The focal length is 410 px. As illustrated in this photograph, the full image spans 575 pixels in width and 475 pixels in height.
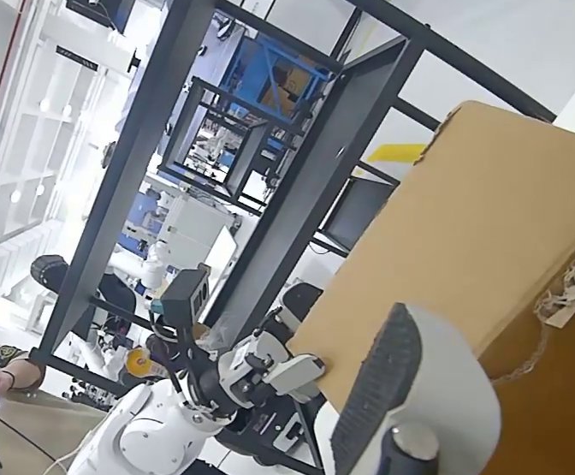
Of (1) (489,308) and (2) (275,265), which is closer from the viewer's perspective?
(1) (489,308)

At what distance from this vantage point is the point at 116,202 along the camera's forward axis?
68.2cm

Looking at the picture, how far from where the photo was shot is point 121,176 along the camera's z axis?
2.114 feet

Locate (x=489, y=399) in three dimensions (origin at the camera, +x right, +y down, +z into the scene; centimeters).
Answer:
(3.8, 3.1, 8.3)

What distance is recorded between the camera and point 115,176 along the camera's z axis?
25.12 inches

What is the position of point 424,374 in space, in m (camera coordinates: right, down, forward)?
(0.026, 0.027, 0.083)

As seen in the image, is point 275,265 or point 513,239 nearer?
point 513,239

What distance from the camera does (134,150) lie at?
657 millimetres

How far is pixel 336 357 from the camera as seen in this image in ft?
1.121

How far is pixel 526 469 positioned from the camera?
0.288 meters

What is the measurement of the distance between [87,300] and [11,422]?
0.288 meters

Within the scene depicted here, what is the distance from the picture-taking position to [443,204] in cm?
31.9

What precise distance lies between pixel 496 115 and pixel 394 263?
0.118 metres

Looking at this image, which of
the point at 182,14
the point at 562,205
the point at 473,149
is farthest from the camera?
the point at 182,14

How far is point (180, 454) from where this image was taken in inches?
16.70

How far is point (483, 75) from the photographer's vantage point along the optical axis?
68.0 cm

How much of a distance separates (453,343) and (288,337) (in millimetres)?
343

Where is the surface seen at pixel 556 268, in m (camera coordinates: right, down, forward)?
(0.141, 0.018, 0.247)

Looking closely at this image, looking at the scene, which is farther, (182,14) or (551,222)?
(182,14)

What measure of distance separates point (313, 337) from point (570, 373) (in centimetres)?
18.2

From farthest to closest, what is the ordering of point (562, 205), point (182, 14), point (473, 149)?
point (182, 14) → point (473, 149) → point (562, 205)

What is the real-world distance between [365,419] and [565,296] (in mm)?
205

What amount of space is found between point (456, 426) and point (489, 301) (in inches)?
8.01
